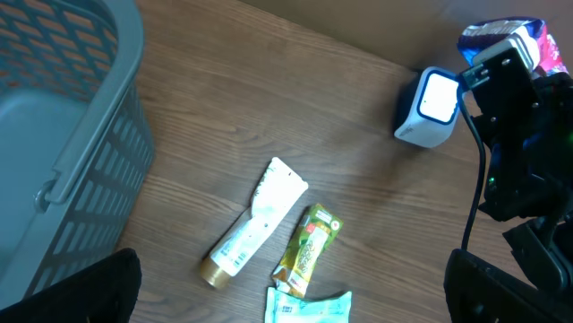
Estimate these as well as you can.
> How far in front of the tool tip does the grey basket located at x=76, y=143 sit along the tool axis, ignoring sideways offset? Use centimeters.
about 10.5 centimeters
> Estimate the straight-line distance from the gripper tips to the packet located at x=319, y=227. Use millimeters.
about 355 millimeters
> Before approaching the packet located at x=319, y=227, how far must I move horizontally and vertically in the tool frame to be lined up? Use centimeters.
4.7 centimeters right, 21.0 centimeters down
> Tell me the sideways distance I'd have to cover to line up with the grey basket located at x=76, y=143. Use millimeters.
139 millimeters left
